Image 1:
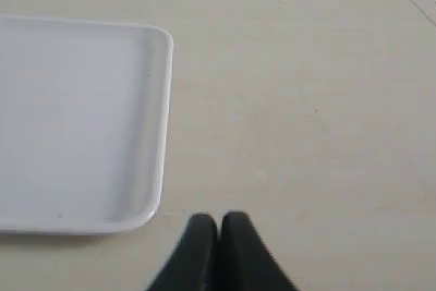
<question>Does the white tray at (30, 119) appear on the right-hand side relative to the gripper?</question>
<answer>No</answer>
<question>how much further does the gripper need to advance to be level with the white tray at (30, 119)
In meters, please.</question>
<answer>0.289 meters</answer>
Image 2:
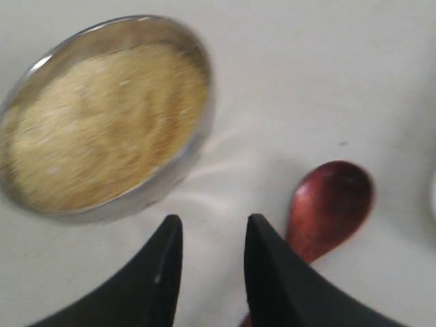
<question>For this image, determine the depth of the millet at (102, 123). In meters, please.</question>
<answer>0.228 meters</answer>
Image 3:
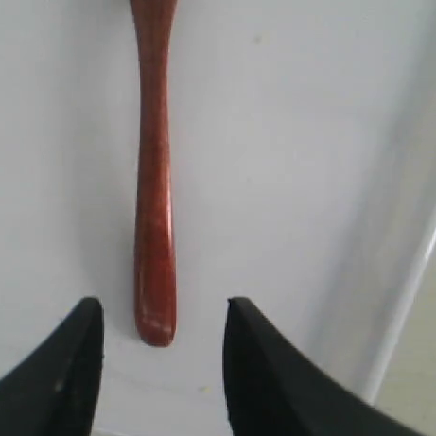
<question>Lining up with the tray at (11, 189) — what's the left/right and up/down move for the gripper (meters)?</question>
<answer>Left: 0.055 meters, then up: 0.019 meters</answer>
